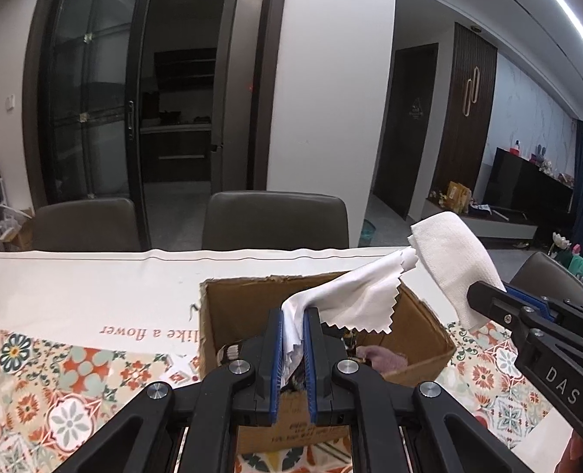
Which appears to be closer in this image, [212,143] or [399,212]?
[212,143]

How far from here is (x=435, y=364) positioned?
7.95 inches

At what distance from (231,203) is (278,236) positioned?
146 millimetres

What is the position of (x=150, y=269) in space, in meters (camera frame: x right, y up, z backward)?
(-0.307, -0.068, -0.524)

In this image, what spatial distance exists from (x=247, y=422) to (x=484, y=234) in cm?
304.9

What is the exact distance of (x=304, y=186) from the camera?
143.4 cm

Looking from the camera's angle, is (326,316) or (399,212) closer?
(326,316)

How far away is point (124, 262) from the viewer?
1.734 ft

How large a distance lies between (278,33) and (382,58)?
22.01 inches

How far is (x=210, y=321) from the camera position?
28.6 cm

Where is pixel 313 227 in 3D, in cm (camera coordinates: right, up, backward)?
(5.6, 2.2, -68.9)

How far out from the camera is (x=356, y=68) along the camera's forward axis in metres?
1.15

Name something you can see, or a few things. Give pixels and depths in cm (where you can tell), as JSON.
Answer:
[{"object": "floral patterned cloth", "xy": [48, 382]}, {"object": "open cardboard box", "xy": [431, 325], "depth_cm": 25.0}, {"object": "towel", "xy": [452, 256], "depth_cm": 15.4}]

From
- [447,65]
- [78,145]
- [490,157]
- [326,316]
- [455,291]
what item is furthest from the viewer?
[490,157]

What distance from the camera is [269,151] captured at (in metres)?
1.31

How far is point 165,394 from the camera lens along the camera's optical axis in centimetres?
6.0

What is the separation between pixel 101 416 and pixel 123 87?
151.2 centimetres

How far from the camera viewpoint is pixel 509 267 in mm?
2166
